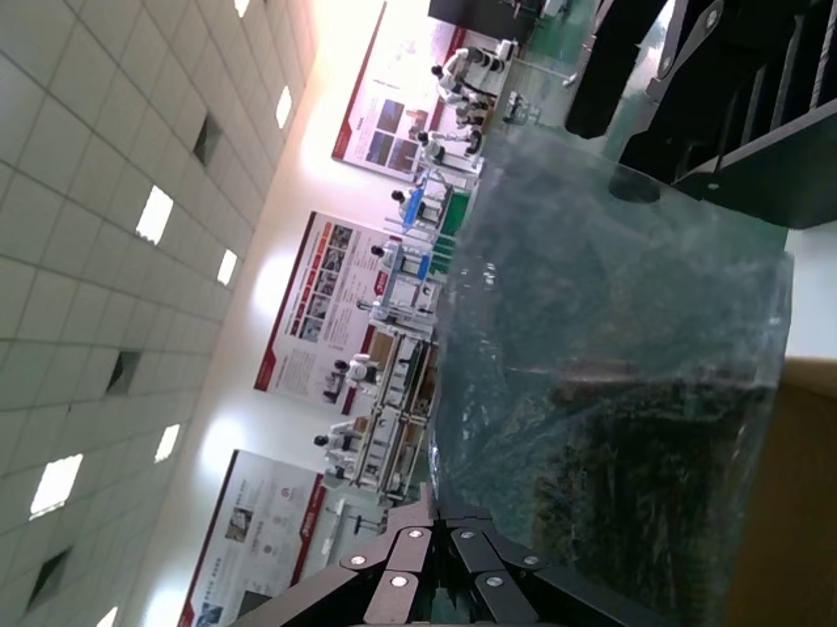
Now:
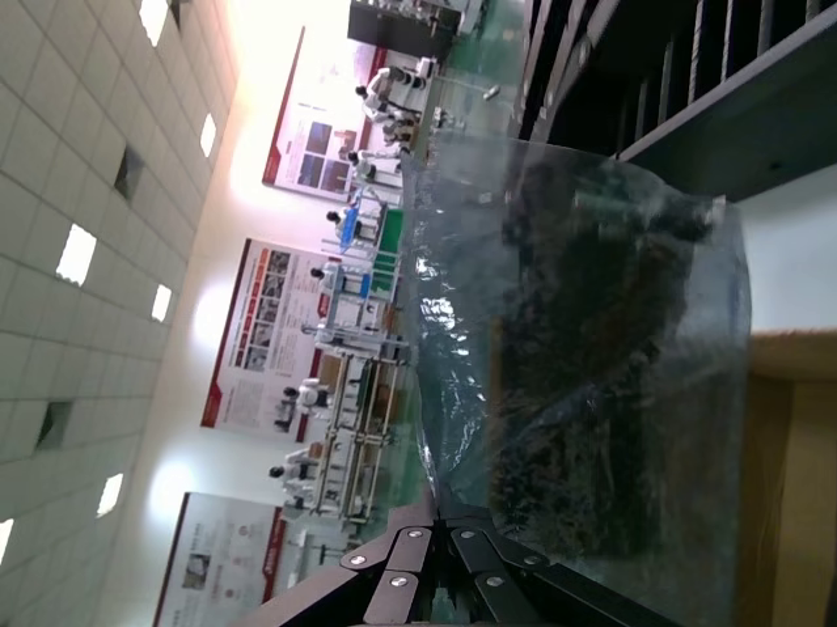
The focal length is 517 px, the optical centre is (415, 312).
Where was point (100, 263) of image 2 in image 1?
[174, 225]
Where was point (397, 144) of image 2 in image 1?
[469, 127]
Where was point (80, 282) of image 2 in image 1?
[156, 241]
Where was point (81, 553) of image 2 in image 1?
[138, 493]
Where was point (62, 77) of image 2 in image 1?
[154, 45]
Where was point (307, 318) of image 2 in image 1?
[363, 294]
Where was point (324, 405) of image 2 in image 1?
[372, 381]
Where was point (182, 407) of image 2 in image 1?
[238, 369]
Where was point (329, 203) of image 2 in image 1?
[395, 182]
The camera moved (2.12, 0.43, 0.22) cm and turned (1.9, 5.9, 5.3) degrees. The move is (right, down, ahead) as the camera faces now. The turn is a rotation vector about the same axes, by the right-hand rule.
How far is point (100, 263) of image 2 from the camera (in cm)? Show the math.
In image 1: (174, 225)
Lens distortion: small
With the camera's turn undone = (174, 225) rotated by (-1.9, -5.9, -5.3) degrees = (100, 264)
Disparity in y = 264 − 263 = 1 px, too small to triangulate
Estimated depth ≈ 538.6 cm
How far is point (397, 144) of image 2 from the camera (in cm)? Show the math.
In image 1: (469, 127)
Lens distortion: small
With the camera's turn undone = (469, 127) rotated by (-1.9, -5.9, -5.3) degrees = (399, 145)
Disparity in x = 399 − 397 = 2 px, too small to triangulate
Estimated depth ≈ 527.4 cm
